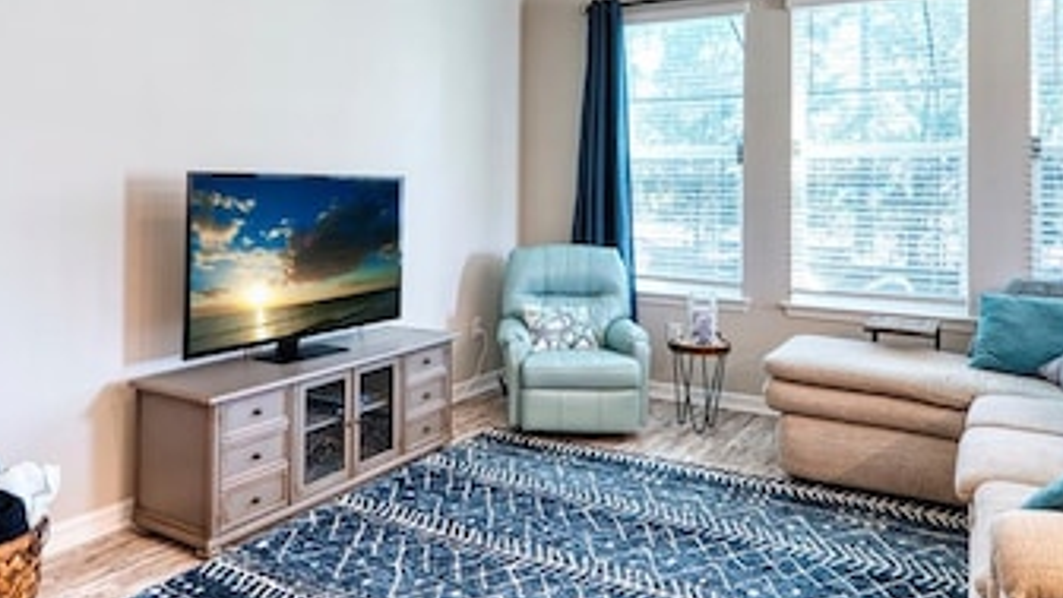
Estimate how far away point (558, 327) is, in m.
4.652
